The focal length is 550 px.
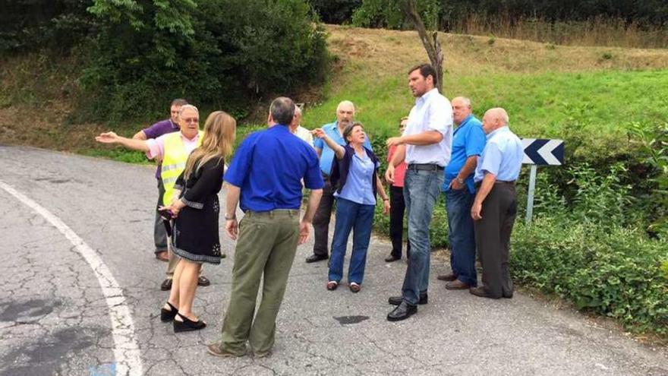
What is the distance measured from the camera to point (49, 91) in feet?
68.1

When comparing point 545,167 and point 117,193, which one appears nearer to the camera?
point 545,167

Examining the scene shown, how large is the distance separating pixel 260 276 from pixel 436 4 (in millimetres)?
14033

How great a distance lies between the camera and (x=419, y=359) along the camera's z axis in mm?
4148

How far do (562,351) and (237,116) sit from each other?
16140mm

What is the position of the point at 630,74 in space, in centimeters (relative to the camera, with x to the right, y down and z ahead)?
(828, -318, 1540)

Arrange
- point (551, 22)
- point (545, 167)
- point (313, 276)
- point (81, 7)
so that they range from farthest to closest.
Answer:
1. point (551, 22)
2. point (81, 7)
3. point (545, 167)
4. point (313, 276)

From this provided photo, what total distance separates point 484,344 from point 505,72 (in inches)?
615

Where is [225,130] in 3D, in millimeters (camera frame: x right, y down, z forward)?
(-880, -466, 4453)

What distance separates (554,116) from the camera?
41.6ft

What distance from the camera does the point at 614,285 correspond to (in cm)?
493

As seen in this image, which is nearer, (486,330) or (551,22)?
(486,330)

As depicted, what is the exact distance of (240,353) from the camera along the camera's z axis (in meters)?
4.14

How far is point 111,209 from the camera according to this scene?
9.01 meters

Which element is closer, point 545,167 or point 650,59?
point 545,167

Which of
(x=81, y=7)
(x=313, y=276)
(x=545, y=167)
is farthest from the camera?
(x=81, y=7)

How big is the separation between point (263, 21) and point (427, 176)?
584 inches

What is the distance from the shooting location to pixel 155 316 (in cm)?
490

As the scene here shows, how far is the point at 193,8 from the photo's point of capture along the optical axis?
712 inches

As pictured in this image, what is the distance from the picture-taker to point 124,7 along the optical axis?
16172 millimetres

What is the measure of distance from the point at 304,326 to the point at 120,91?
1621 cm

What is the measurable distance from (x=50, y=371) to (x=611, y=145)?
706 cm

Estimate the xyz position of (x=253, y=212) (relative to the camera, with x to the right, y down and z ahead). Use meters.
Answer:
(-0.60, 0.18, 4.10)
